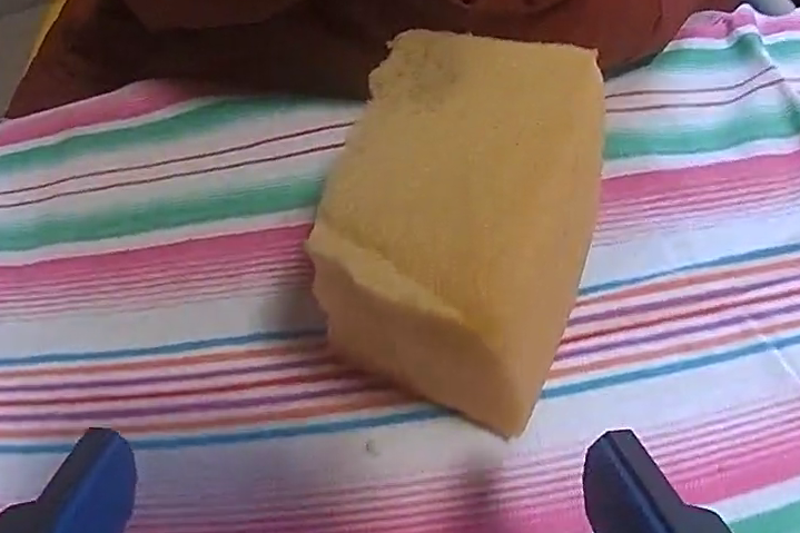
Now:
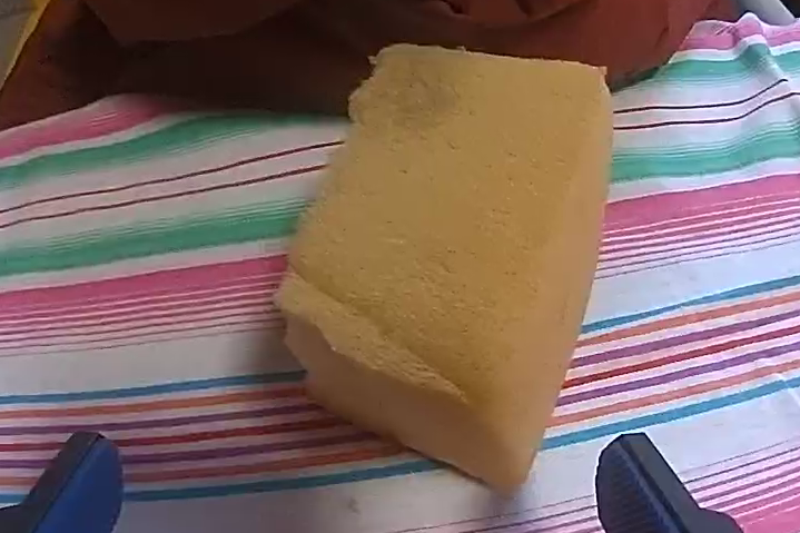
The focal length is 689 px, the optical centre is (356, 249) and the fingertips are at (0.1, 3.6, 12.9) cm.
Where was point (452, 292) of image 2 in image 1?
[465, 250]
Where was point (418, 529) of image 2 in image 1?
[432, 470]
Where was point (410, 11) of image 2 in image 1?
[422, 1]
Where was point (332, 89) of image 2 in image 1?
[350, 73]
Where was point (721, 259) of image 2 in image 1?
[712, 230]
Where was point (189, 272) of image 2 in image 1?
[219, 240]
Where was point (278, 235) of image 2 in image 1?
[303, 205]
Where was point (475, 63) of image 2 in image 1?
[482, 47]
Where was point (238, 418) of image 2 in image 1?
[264, 371]
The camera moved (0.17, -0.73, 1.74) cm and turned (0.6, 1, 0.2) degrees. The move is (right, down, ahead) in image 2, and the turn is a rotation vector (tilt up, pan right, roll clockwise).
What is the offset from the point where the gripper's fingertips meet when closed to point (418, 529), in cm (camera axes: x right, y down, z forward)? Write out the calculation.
Match in image 1: (432, 470)
Lens distortion: too large to triangulate
Estimated depth: about 15.1 cm
Right of the camera: about 1.5 cm
Down from the camera: about 6.5 cm
From the fingertips = (right, down, depth) - fingertips = (1.5, 6.5, 15.1) - (0.1, 3.6, 12.9) = (1.4, 2.9, 2.2) cm
Would the fingertips close on that exact spot? no
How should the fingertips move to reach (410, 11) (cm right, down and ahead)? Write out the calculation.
Match in image 1: (422, 1)
Lens distortion: small
Without the rotation = (422, 1) rotated by (-0.6, -1, -0.2) degrees = (409, 9)
Parallax in y = 9 - 11 = -2 px, too small to triangulate
Estimated depth: about 17.5 cm
Right of the camera: about 1.4 cm
Down from the camera: about -6.3 cm
From the fingertips = (right, down, depth) - fingertips = (1.4, -6.3, 17.5) - (0.1, 3.6, 12.9) = (1.3, -9.9, 4.6) cm
Would the fingertips close on that exact spot? no
